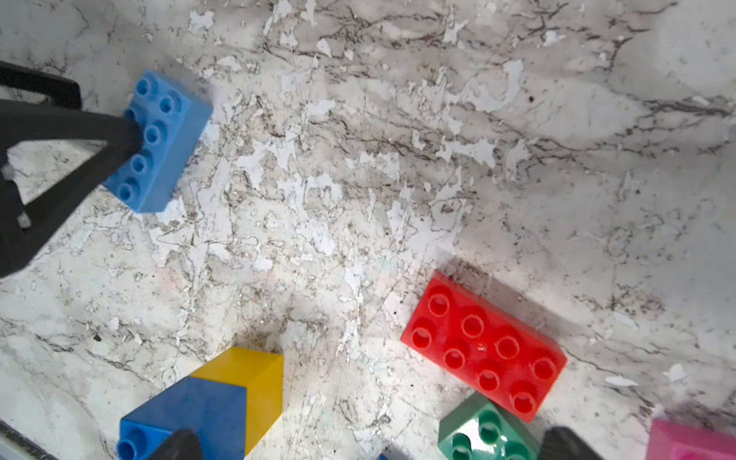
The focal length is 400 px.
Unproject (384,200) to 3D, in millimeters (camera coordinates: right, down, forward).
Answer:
(8, -14, 201)

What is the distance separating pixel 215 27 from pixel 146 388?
19.8cm

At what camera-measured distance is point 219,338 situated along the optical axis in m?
0.227

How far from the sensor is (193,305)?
229 mm

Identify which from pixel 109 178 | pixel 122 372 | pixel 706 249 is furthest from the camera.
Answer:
pixel 122 372

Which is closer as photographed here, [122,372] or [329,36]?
[329,36]

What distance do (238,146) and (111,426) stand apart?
182 millimetres

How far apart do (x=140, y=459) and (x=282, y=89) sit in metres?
0.164

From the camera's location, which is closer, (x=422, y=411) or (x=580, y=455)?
(x=580, y=455)

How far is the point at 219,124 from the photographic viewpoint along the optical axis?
217 mm

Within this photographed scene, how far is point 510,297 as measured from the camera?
0.192 m

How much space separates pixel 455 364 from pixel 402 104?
115 mm

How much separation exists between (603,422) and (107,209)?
283 millimetres

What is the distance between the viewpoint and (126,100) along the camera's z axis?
22.9 cm

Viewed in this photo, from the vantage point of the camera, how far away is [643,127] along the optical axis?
175mm

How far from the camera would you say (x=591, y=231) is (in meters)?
0.182

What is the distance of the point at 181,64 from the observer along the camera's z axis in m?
0.220

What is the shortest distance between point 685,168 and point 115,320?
0.998 feet

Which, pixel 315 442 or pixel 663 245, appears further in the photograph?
pixel 315 442

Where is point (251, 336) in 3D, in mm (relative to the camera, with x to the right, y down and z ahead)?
(-64, 55, 222)

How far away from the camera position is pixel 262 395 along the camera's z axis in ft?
0.643

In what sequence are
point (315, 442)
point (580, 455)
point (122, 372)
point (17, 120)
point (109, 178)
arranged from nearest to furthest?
point (580, 455)
point (17, 120)
point (109, 178)
point (315, 442)
point (122, 372)

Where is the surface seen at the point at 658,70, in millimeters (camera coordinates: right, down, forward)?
(122, -63, 172)
